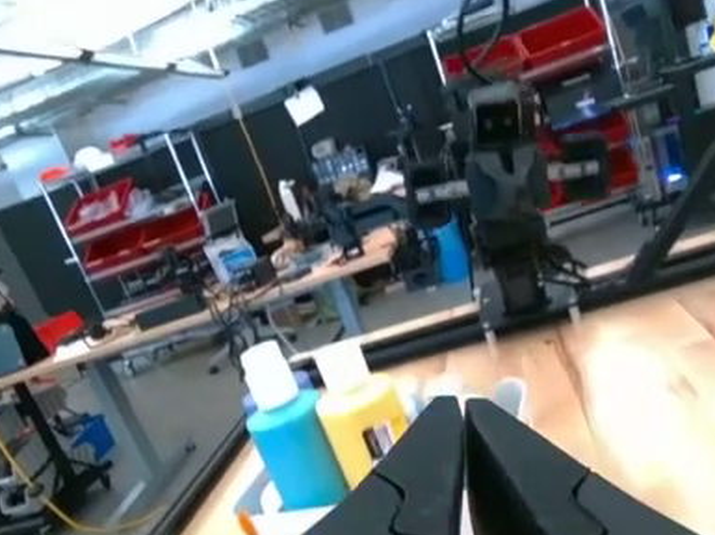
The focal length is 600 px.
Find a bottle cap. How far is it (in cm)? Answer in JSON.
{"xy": [273, 385], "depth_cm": 36.6}
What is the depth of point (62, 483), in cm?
280.0
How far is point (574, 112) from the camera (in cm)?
409.6
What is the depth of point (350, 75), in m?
4.64
